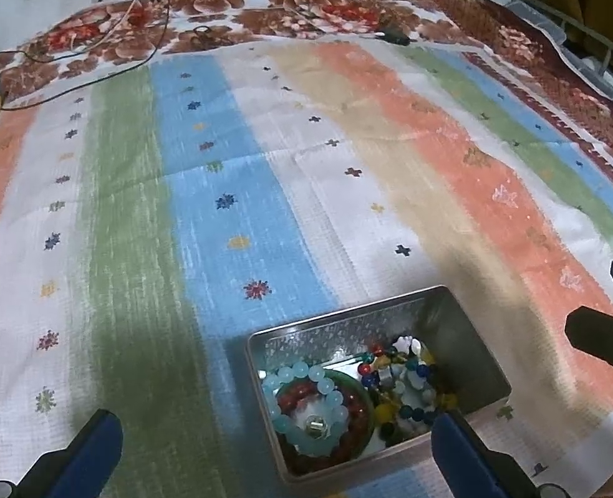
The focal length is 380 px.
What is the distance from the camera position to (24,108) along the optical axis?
546mm

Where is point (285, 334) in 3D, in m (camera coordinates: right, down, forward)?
(-0.012, 0.051, 0.225)

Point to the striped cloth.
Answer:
(332, 178)

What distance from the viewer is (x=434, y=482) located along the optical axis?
8.12 inches

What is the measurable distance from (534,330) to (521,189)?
23.0cm

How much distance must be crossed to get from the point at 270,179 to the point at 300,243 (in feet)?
0.312

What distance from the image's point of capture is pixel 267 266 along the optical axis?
0.333 m

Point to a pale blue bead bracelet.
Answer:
(307, 406)

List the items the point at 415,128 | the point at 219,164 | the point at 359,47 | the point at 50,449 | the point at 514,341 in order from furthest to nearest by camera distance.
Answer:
the point at 359,47
the point at 415,128
the point at 219,164
the point at 514,341
the point at 50,449

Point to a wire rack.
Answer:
(600, 60)

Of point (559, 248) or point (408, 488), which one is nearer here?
point (408, 488)

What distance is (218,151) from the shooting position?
443mm

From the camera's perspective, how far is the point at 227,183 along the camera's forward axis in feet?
1.323

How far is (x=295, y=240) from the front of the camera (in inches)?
13.94

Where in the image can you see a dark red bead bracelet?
(354, 437)

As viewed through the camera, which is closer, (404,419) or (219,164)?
(404,419)

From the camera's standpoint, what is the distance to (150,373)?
0.819ft

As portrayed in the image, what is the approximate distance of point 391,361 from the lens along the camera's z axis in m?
0.268

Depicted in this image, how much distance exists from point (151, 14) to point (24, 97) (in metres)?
0.386

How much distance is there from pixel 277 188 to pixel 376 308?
202 millimetres

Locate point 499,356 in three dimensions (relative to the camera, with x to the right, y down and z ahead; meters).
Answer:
(0.159, 0.082, 0.276)

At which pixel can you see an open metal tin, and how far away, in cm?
[457, 328], 24.1 cm
